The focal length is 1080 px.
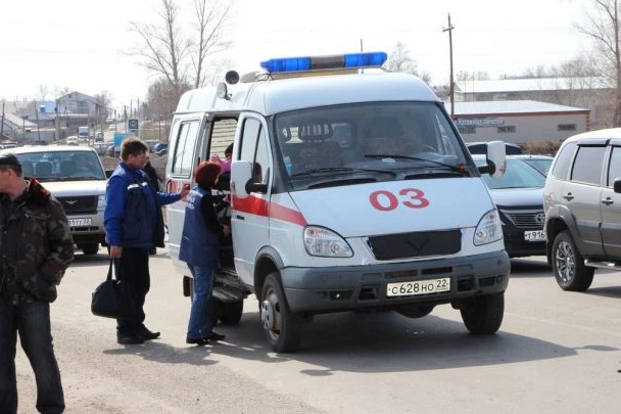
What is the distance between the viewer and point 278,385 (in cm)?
800

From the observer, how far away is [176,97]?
7768 centimetres

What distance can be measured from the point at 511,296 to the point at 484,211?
383 cm

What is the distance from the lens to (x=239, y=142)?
10351mm

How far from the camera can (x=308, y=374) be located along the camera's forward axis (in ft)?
27.5

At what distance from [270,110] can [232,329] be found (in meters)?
2.67

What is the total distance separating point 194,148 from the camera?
11546mm

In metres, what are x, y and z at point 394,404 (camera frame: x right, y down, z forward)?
(0.56, 1.30, 7.16)

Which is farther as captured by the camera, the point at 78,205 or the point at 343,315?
the point at 78,205

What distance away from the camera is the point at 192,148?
38.3 ft

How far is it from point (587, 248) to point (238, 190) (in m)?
5.16

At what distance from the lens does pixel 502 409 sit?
6829 millimetres

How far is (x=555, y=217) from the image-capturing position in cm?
1357

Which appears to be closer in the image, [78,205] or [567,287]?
[567,287]

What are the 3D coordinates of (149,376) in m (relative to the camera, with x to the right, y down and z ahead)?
(-1.29, 1.36, 8.71)

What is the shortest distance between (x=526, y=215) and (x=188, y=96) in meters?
5.71

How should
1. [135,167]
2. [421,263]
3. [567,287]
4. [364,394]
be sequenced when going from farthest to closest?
[567,287] > [135,167] > [421,263] > [364,394]

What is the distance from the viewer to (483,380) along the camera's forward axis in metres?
7.74

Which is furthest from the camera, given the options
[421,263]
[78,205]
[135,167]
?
[78,205]

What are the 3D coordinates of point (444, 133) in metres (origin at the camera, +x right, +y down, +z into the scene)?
(1.22, -0.67, 9.84)

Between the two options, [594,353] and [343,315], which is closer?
[594,353]

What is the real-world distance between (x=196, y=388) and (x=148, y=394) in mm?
354

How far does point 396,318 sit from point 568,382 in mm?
3913
